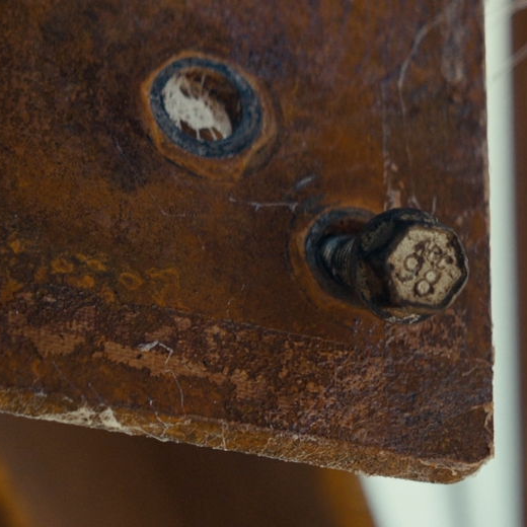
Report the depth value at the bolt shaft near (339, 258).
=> Close to 26.5cm.
